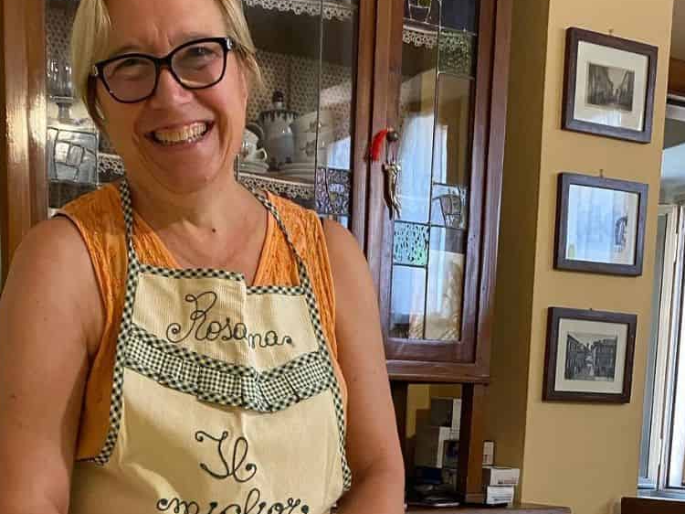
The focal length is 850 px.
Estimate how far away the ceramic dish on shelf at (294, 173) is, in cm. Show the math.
Endpoints: (278, 170), (315, 173)
Physical size ≈ 9.0 cm
Size in the image = √((315 − 278)² + (173 − 170)²) = 37 px
Distance from the camera = focal length × physical size / size in the image = 850 × 9.0 / 37 = 206.8 cm
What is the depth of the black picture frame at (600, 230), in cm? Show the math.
Endpoints: (599, 176), (599, 274)
Physical size ≈ 28.6 cm
Size in the image = 274 − 176 = 98 px
Distance from the camera = focal length × physical size / size in the image = 850 × 28.6 / 98 = 248.1 cm
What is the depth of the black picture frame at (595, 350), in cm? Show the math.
Endpoints: (589, 309), (589, 403)
Physical size ≈ 27.3 cm
Size in the image = 403 − 309 = 94 px
Distance from the camera = focal length × physical size / size in the image = 850 × 27.3 / 94 = 246.9 cm
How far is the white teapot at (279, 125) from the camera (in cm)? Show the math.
Endpoints: (277, 90), (276, 169)
Physical size ≈ 19.3 cm
Size in the image = √((277 − 276)² + (169 − 90)²) = 79 px
Distance from the camera = focal length × physical size / size in the image = 850 × 19.3 / 79 = 207.7 cm
